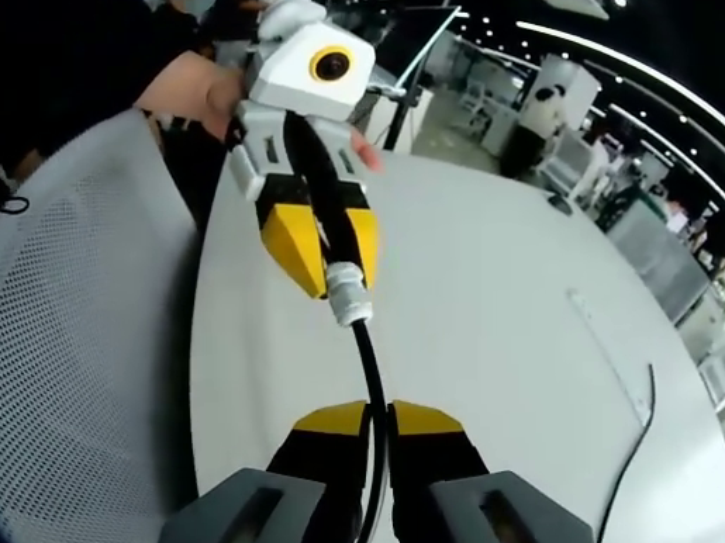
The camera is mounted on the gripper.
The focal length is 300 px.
Operator: Under 30 cm from the camera, the point at column 337, row 172? True or false?
Robot: True.
Operator: Under 10 cm from the camera, the point at column 261, row 58? True or false?
Robot: False.
Operator: Under 9.9 cm from the camera, the point at column 148, row 335? True or false?
Robot: False.
